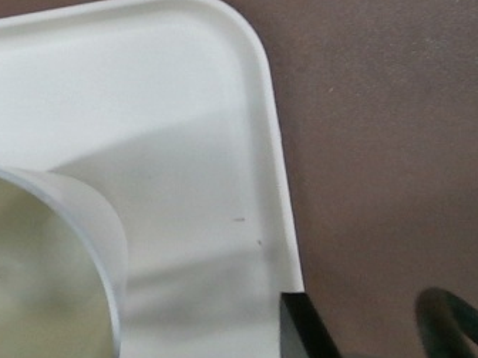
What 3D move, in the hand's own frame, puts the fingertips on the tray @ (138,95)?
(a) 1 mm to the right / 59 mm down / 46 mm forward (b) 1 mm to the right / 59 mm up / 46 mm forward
b
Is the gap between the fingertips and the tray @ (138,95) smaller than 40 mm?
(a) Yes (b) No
b
